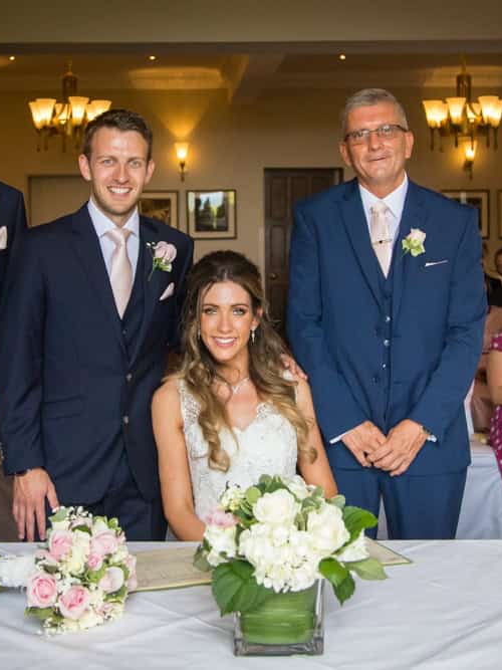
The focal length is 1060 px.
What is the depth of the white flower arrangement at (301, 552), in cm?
184.7
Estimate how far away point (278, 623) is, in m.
1.86
